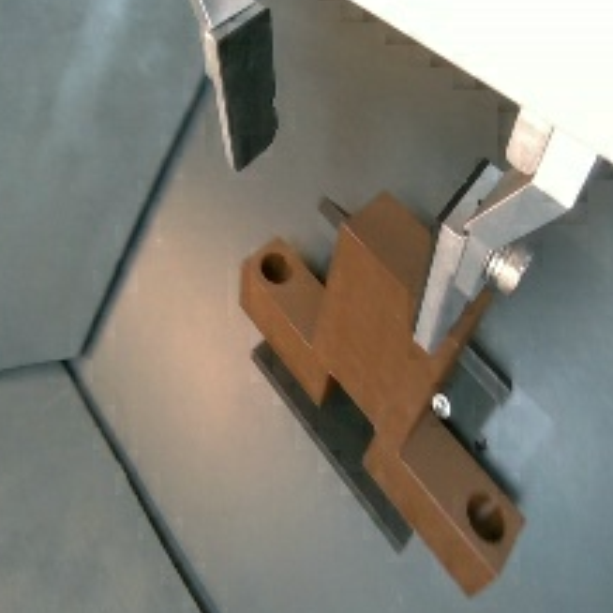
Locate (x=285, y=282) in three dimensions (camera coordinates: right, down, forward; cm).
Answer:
(-1.3, -1.1, 27.9)

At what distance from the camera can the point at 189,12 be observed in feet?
1.029

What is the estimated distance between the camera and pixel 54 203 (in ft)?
1.110

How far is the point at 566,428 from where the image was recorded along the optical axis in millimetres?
226

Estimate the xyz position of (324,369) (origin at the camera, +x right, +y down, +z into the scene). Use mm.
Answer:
(10, 25, 234)

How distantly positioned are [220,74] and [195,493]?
254 mm

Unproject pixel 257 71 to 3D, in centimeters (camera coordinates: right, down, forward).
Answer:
(-1.7, -6.0, 15.0)

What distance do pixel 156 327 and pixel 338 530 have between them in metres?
0.184

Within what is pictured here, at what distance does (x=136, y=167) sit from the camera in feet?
1.119

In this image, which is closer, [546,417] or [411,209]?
[546,417]

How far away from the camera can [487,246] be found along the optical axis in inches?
3.88

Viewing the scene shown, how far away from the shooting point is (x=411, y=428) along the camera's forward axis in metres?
0.202

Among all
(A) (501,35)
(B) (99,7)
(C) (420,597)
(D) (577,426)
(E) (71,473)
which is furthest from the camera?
(E) (71,473)

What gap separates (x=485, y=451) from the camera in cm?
24.3

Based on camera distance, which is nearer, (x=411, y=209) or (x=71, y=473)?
(x=411, y=209)

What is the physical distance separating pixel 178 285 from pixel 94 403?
0.119 meters

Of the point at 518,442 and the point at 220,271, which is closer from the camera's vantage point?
the point at 518,442

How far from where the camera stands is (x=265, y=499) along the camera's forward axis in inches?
11.91

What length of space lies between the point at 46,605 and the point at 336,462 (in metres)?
0.228

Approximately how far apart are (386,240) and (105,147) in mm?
248

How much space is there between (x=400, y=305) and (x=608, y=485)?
0.459 feet

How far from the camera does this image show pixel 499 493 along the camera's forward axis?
0.215 meters

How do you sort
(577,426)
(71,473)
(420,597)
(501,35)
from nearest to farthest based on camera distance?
(501,35) → (577,426) → (420,597) → (71,473)
